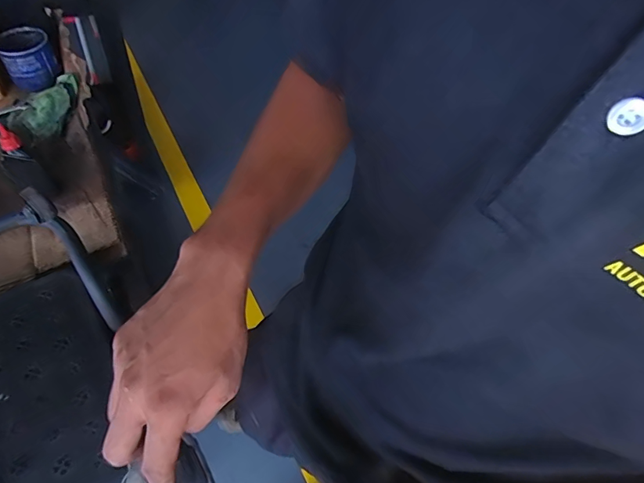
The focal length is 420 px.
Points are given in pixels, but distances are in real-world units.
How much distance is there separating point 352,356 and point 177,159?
1929 millimetres

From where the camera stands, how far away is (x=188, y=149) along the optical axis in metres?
2.155

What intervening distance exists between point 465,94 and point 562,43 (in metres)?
0.047

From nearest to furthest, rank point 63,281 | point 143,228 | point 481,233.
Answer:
point 481,233 → point 63,281 → point 143,228

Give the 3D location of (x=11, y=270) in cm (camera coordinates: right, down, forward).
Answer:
(-48.7, 4.6, 62.0)

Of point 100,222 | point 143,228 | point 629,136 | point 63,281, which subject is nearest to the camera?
point 629,136

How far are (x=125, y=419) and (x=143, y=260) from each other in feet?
4.703

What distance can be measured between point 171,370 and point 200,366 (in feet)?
0.060

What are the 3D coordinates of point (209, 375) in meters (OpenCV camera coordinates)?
(-0.076, 0.090, 0.278)

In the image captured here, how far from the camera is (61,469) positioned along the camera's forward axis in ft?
1.306

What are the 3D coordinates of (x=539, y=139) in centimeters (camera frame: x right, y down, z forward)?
(8.1, -3.8, 16.9)

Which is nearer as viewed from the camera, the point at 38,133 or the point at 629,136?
the point at 629,136

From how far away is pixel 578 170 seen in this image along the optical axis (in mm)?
163

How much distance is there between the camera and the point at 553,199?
0.173 meters

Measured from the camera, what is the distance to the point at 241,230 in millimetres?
318

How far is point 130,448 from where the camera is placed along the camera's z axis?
0.279 meters

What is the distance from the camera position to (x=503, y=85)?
18.6cm

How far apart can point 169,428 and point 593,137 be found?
26.8cm

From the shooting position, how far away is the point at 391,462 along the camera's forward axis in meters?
0.325

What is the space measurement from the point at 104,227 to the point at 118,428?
45.1cm

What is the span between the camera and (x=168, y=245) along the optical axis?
5.451 feet

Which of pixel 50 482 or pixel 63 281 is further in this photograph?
pixel 63 281

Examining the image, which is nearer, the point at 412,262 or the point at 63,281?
the point at 412,262
